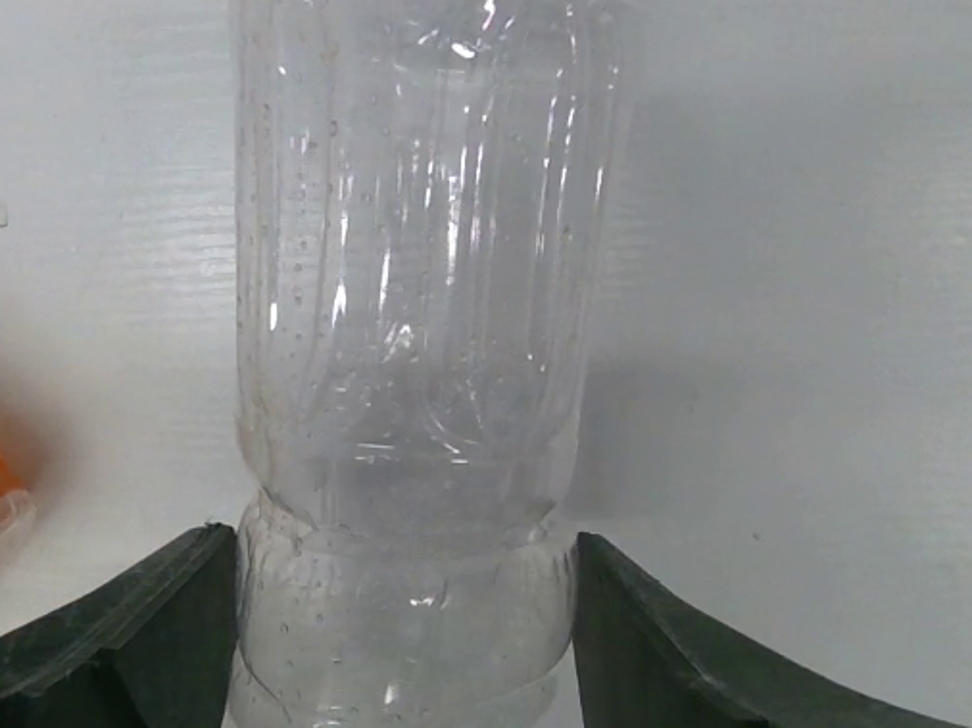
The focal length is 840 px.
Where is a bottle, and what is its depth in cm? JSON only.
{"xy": [427, 91], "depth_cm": 16.6}
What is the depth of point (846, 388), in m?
0.192
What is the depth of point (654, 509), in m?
0.202
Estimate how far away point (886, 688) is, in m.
0.209
